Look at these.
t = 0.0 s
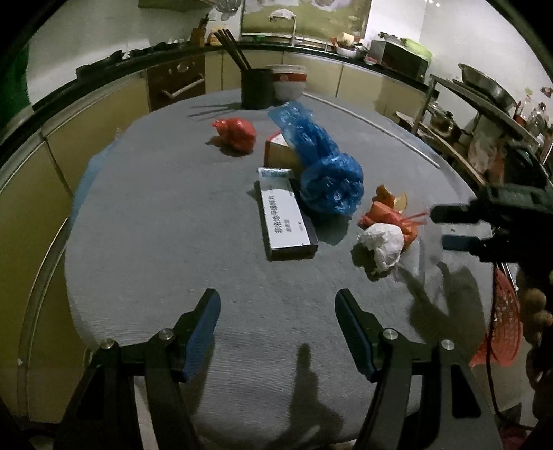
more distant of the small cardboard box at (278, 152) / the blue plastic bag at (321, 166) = small cardboard box
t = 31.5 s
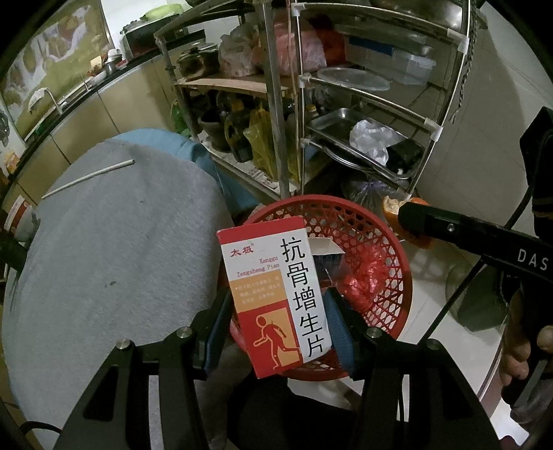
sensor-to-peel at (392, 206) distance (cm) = 13.7
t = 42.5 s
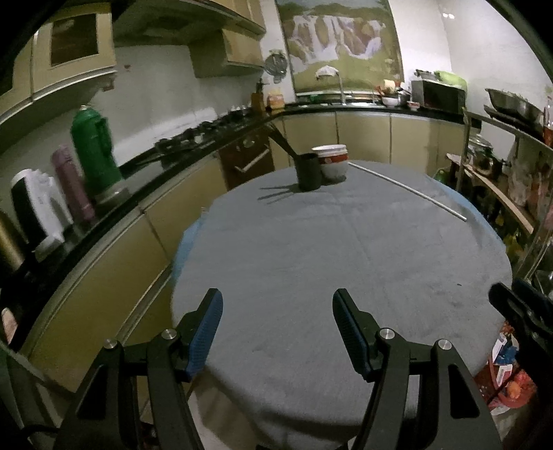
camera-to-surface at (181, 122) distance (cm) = 123.0
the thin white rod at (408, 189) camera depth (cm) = 56.0
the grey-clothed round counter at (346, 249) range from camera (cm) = 41.2
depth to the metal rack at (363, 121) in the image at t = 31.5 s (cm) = 49.9
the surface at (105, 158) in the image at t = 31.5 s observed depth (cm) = 36.9
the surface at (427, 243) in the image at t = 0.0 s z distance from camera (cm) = 23.3
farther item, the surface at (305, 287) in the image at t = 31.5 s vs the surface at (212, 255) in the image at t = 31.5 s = surface at (212, 255) in the image at t = 31.5 s
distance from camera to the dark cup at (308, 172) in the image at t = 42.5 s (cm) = 61.1
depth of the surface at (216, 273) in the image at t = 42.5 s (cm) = 42.0
